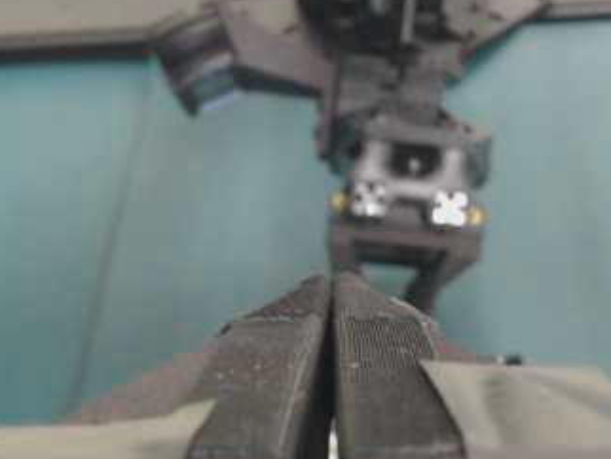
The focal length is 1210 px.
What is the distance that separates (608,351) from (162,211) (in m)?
0.242

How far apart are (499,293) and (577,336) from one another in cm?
4.5

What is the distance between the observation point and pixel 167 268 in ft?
1.947

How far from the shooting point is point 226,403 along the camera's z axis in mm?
94

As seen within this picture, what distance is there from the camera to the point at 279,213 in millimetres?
618

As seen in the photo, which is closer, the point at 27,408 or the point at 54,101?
the point at 27,408

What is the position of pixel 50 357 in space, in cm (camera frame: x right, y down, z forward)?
(-11.6, 5.8, 55.4)

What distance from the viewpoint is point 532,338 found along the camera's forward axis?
0.529m

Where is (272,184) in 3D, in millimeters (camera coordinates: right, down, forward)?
(-17, -23, 639)

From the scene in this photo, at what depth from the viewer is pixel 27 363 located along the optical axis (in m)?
0.553

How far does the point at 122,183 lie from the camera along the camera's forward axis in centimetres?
65.9

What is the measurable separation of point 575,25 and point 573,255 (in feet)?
0.720

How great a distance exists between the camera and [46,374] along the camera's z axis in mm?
546

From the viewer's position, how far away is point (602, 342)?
523 millimetres

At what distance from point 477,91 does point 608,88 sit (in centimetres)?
7.4

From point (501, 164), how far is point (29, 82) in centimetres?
30.3

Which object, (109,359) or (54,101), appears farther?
(54,101)

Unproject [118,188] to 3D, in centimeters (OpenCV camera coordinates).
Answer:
(-10.0, -2.2, 65.4)

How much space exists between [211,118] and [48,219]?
4.50 inches

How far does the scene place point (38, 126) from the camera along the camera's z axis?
0.712m
